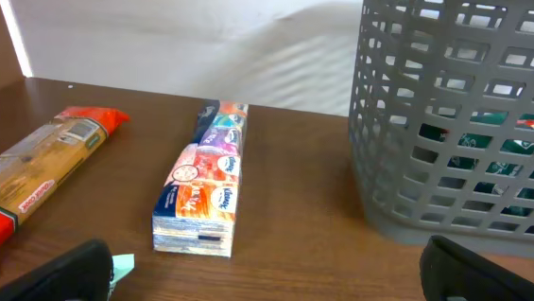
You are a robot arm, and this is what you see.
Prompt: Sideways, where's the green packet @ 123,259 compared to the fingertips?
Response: 11.8 centimeters left.

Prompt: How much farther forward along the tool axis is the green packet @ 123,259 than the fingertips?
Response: ~10.6 centimeters.

